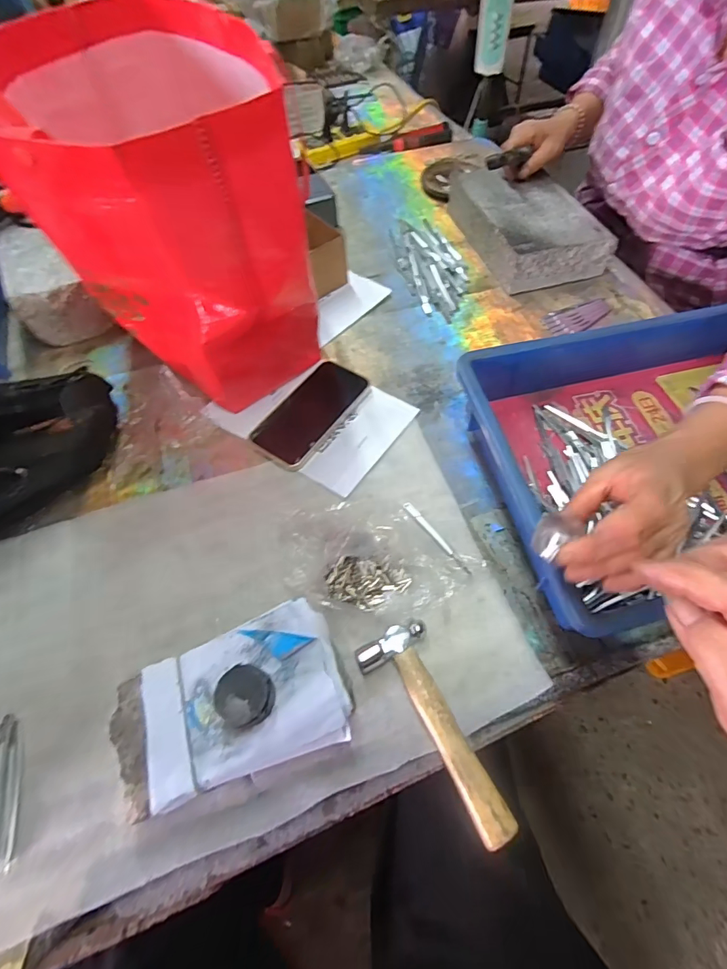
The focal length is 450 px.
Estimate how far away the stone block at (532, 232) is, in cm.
68.6
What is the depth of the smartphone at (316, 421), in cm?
52.9
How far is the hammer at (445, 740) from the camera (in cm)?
34.1
